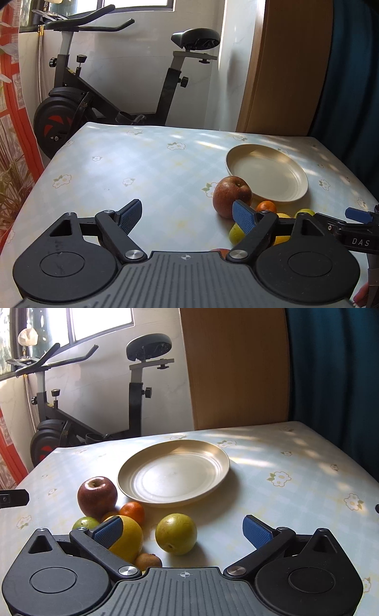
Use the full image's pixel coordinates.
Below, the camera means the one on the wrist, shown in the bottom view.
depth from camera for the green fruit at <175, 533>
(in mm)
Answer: 166 millimetres.
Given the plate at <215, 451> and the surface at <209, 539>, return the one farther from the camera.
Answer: The plate at <215, 451>.
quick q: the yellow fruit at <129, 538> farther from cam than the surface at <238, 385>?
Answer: No.
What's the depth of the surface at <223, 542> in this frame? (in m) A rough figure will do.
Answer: 0.19 metres.
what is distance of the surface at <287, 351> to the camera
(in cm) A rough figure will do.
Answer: 41 centimetres.
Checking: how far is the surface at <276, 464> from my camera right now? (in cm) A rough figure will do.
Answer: 31 centimetres.
